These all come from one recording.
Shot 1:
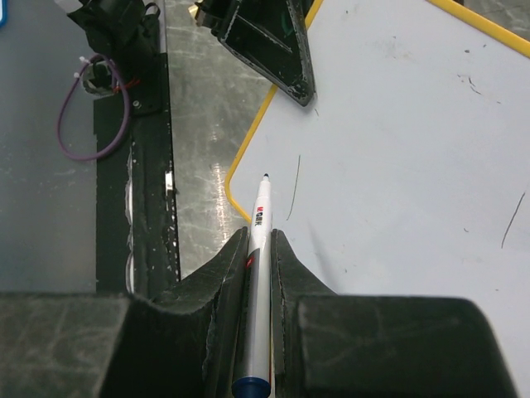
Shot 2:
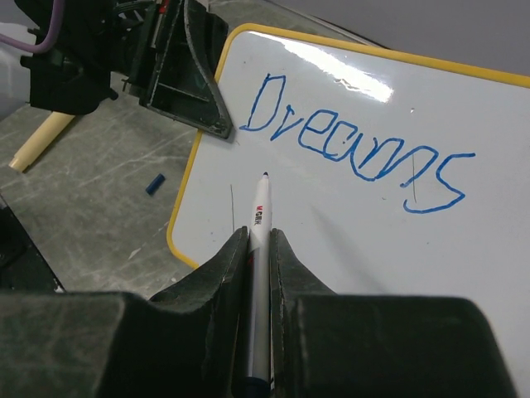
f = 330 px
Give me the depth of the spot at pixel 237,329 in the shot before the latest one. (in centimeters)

10.1 cm

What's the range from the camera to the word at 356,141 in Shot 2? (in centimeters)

23.2 cm

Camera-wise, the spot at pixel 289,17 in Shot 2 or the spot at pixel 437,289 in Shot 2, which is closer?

the spot at pixel 437,289 in Shot 2

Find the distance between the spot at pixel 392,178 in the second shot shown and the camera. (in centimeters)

22.1 cm

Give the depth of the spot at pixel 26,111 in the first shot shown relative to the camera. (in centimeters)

54.5 cm

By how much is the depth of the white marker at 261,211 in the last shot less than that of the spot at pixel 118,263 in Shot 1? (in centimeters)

29.2 cm

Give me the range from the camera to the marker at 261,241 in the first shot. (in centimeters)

13.5 cm

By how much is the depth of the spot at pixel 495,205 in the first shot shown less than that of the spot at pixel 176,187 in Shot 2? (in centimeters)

39.9 cm

